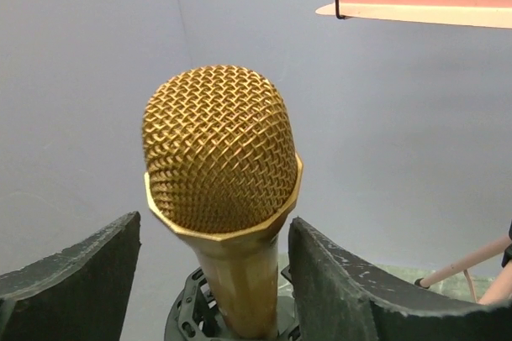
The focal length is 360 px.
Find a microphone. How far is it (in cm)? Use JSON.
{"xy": [223, 161], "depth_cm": 9.1}
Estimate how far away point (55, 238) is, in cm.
33.5
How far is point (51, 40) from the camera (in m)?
0.32
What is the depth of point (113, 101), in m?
0.41
